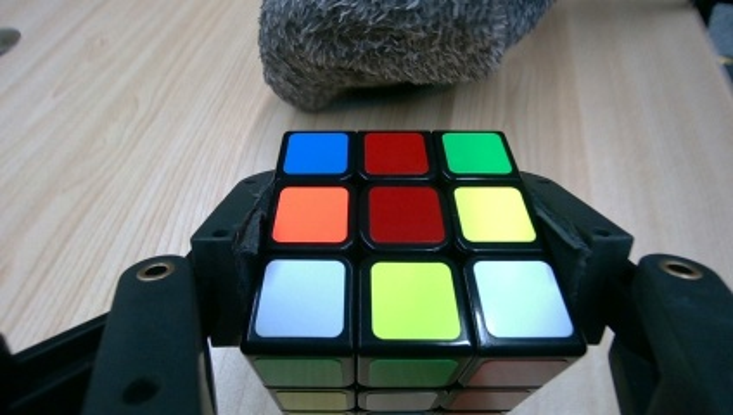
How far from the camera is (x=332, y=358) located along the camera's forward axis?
0.067 metres

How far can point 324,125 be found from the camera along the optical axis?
218 mm

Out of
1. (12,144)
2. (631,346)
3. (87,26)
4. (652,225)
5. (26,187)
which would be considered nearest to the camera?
(631,346)

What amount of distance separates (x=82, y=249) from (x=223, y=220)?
154 mm

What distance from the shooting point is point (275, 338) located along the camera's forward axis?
2.60 inches

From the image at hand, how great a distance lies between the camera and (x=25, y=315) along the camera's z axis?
0.166 m

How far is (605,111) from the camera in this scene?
0.679 ft

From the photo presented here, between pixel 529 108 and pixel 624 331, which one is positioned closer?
pixel 624 331

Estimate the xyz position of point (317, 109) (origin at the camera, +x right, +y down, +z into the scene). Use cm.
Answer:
(-2.9, -5.8, 22.2)

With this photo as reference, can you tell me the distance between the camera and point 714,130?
19.4cm

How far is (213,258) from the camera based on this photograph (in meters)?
0.071

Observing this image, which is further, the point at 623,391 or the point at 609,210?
the point at 609,210

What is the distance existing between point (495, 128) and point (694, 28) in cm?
16.3

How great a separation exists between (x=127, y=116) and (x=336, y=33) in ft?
0.513

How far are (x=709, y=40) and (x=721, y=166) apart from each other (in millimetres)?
109

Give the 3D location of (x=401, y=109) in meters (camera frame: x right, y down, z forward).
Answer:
(0.021, -0.057, 0.220)

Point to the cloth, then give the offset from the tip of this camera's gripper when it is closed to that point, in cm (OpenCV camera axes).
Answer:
(389,44), offset (0.0, -7.4, 5.2)

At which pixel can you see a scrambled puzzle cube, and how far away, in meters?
[401,234], 0.080 meters

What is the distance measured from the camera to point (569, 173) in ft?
0.610
